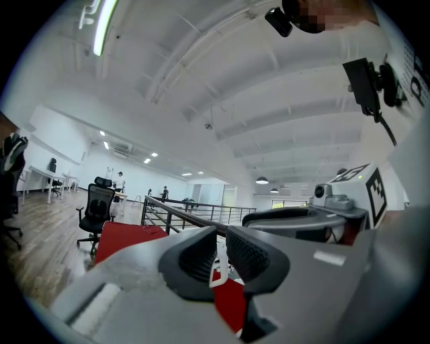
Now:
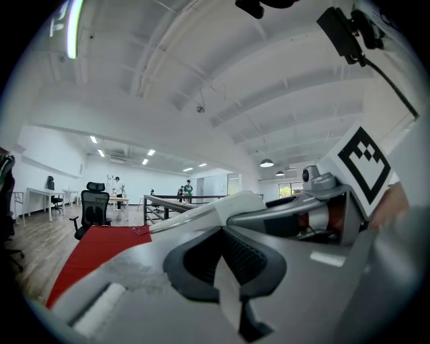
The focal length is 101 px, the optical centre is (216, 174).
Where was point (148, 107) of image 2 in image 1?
[160, 114]
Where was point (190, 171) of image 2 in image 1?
[188, 176]
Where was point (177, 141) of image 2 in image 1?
[182, 150]
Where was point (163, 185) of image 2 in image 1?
[161, 186]
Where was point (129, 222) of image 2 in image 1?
[124, 217]
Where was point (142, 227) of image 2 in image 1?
[150, 227]
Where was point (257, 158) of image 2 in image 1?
[254, 174]
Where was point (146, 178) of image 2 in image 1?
[146, 176]
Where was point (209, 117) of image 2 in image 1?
[215, 132]
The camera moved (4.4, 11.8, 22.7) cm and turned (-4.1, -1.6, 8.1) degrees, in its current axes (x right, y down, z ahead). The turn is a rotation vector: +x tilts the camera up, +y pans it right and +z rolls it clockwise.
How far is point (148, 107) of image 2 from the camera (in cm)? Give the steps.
Match in image 1: (160, 114)
Lens distortion: too large to triangulate
Depth by eye ≈ 187.8 cm
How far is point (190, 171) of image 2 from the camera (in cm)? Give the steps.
Match in image 1: (188, 176)
Lens distortion: small
Without the rotation = (188, 176) rotated by (4.1, 1.6, -8.1) degrees = (191, 173)
Shift in y = 173 - 171 = 2 px, too small to triangulate
Depth by eye ≈ 504.3 cm
